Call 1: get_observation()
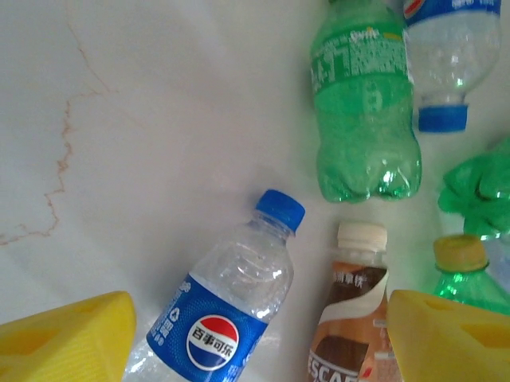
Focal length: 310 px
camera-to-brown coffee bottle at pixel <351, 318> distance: 193 mm
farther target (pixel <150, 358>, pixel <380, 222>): pixel <380, 222>
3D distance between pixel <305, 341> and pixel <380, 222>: 106 mm
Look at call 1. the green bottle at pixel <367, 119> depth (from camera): 176 mm
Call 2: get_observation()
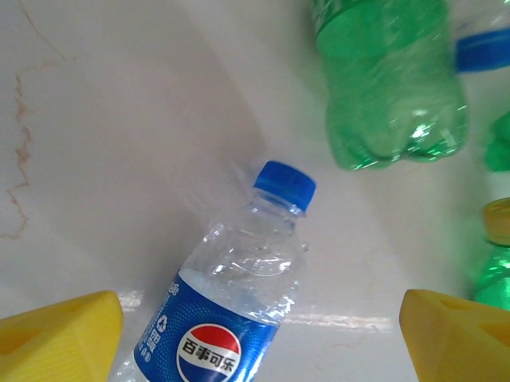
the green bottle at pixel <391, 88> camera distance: 131 mm
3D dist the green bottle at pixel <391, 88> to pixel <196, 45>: 105 mm
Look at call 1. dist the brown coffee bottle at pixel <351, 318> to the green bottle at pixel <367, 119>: 121 mm
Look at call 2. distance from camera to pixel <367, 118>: 135 mm
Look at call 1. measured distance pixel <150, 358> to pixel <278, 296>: 102 mm
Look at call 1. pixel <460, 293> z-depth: 212 mm
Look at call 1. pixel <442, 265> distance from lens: 215 mm
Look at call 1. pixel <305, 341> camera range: 228 mm
